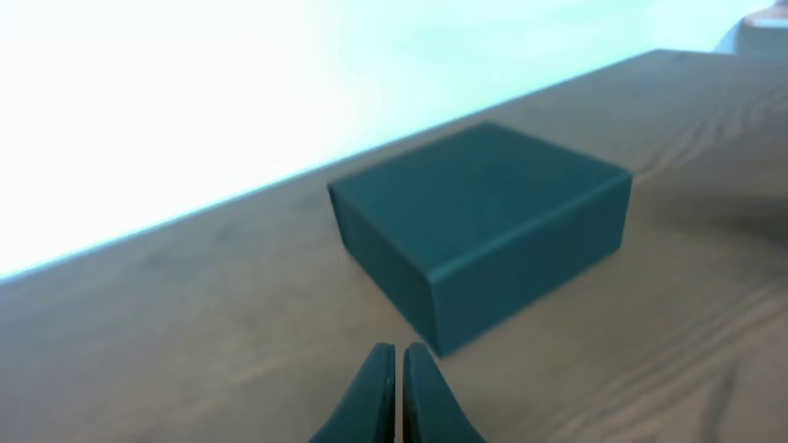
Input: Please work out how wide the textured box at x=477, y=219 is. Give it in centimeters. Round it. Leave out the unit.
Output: 21
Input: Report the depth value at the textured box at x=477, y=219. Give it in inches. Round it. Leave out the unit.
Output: 12
